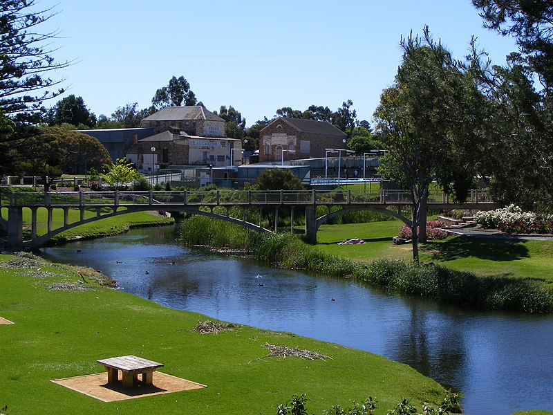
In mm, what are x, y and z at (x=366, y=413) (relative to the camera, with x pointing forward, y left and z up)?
(12758, -1513, -3487)

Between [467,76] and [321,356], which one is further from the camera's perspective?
[321,356]

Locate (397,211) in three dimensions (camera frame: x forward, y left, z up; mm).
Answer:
(52625, -8408, -313)

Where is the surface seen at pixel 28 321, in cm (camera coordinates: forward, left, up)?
(2022, 664, -306)

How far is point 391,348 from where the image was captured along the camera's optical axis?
2295 centimetres

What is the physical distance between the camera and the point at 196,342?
1919cm

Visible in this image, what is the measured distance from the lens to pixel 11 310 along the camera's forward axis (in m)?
21.6

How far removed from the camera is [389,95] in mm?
37469

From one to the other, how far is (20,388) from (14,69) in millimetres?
36289

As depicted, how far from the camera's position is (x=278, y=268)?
41469 mm

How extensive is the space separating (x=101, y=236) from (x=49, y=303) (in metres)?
34.2

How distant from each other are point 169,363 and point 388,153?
25397 millimetres

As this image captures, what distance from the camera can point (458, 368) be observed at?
67.9ft

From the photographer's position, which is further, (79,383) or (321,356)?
(321,356)

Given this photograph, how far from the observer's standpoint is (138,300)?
27.0m

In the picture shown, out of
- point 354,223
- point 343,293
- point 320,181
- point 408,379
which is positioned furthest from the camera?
point 320,181

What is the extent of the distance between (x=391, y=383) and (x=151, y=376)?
555 centimetres

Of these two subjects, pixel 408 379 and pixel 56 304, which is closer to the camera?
pixel 408 379

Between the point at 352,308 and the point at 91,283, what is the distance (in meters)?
10.7

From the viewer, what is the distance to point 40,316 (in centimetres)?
2108

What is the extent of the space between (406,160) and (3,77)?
25.9 m

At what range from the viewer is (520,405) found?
17.4 m

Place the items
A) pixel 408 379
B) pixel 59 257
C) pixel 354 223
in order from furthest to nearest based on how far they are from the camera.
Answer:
pixel 354 223
pixel 59 257
pixel 408 379
